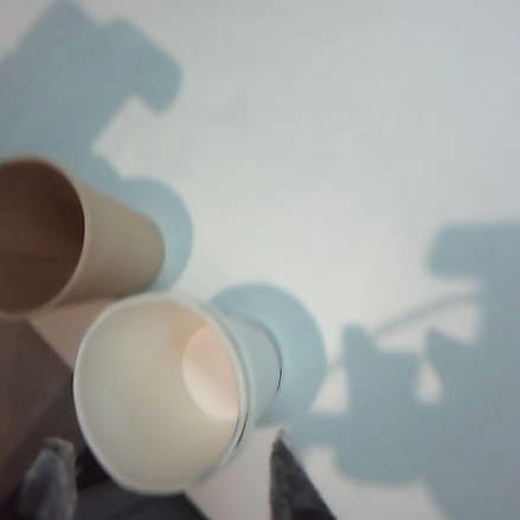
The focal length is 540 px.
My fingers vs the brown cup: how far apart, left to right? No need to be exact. 99 mm left
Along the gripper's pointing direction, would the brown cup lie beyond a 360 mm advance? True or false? false
